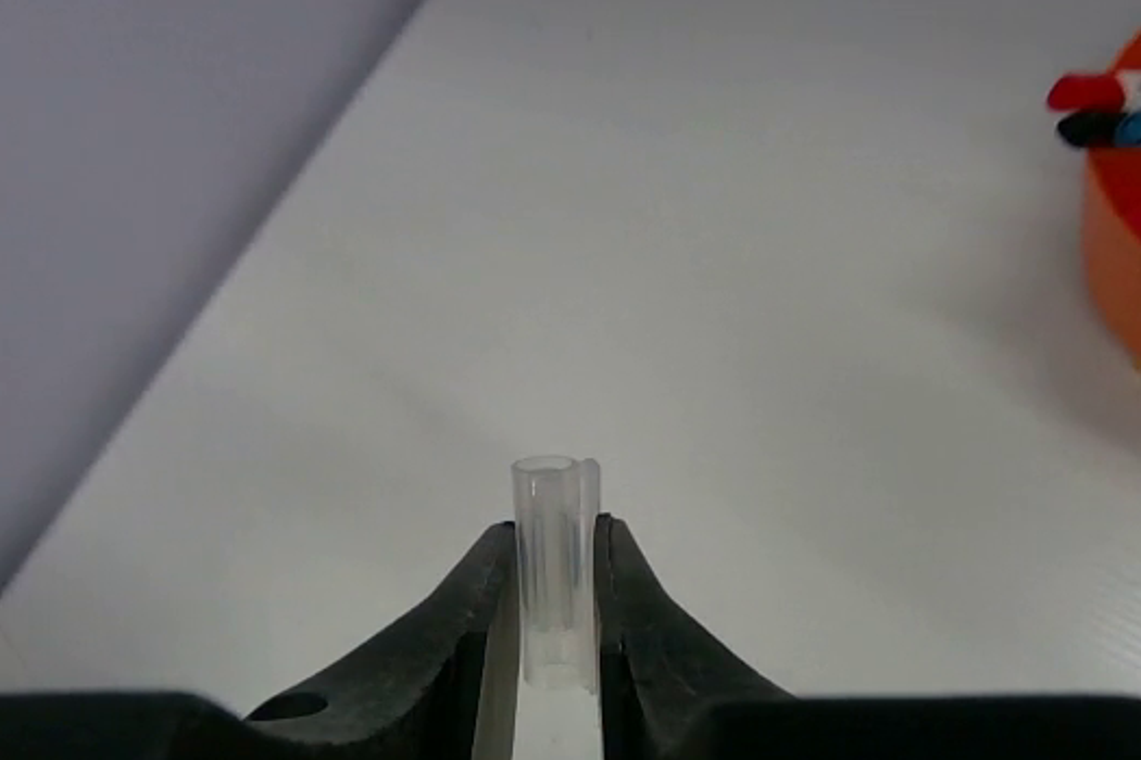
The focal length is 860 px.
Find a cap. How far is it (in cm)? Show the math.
Position in the image: (1074, 90)
Opposite edges: (1050, 92), (1124, 92)
Apparent span = 1124 − 1050 = 74 px
Physical span ≈ 2.4 cm
Depth = focal length × physical span ÷ apparent span = 860 × 2.4 ÷ 74 = 27.9 cm
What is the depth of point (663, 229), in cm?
47.8
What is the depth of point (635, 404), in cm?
44.1
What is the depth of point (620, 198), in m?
0.501
